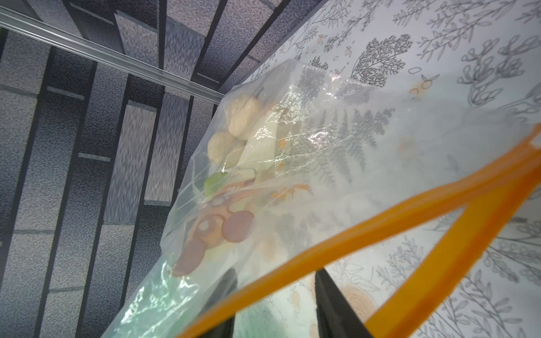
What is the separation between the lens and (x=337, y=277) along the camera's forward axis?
17.8 centimetres

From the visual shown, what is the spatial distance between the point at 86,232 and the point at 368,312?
744 millimetres

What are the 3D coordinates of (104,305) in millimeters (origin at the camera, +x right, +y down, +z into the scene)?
(-516, 385, 577)

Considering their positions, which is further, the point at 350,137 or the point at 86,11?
the point at 86,11

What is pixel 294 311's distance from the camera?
0.710 ft

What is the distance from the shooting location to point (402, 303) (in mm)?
129

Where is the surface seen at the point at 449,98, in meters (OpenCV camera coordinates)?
(0.120, -0.046, 0.129)

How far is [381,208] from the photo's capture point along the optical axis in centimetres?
15.6

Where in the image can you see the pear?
(254, 146)

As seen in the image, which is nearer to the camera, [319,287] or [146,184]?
[319,287]

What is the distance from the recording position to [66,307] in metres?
0.53

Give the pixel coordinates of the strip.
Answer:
[351, 237]

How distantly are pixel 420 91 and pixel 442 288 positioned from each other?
128 mm

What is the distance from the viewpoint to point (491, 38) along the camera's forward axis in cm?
11.6

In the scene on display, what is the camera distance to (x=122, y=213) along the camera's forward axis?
1.956 ft

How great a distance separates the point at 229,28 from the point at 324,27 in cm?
25.5

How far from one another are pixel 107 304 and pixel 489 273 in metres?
0.86

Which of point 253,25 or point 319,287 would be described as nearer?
point 319,287

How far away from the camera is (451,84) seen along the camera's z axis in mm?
130
